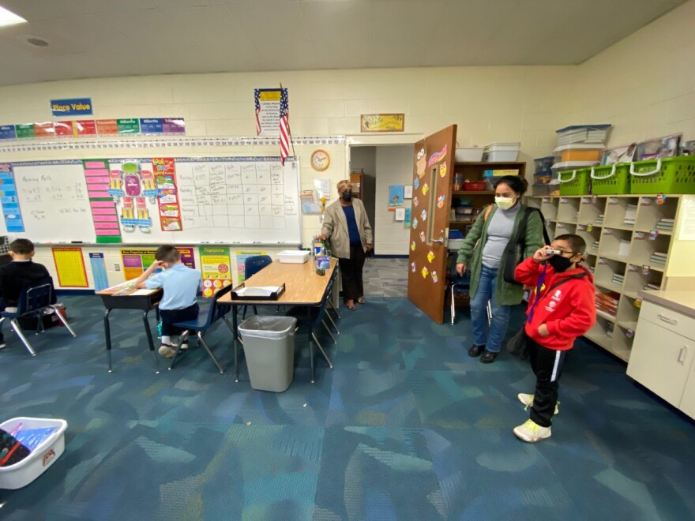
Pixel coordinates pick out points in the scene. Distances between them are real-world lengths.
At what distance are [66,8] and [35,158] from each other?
2.63 m

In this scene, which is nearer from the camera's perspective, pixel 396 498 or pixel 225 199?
pixel 396 498

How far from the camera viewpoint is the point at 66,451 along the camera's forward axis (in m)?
1.66

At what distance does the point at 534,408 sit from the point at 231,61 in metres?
4.37

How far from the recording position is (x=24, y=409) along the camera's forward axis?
199cm

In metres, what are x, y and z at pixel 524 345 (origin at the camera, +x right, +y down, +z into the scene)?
(1.31, 0.63, 2.07)

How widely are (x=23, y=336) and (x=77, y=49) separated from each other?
9.74 ft

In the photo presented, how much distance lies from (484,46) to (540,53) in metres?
0.70

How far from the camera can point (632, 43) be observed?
2.68 metres

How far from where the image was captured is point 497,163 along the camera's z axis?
3289 millimetres

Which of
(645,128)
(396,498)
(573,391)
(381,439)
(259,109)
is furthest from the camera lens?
(259,109)

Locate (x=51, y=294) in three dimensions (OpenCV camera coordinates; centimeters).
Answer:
(-309, 35, 290)

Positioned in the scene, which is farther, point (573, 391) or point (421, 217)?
point (421, 217)

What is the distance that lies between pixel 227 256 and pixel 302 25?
2878 mm

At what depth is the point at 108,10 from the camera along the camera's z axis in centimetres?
231

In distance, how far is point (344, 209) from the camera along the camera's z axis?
351cm

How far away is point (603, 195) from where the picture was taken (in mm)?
2580

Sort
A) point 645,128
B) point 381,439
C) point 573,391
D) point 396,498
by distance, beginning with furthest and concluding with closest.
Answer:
1. point 645,128
2. point 573,391
3. point 381,439
4. point 396,498

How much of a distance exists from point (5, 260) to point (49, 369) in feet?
6.96

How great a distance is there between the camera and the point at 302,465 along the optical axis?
1573mm

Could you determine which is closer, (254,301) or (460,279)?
(254,301)

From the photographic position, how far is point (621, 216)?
2520 millimetres

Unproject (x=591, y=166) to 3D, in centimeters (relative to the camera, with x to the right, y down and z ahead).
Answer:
(256, -99, 292)
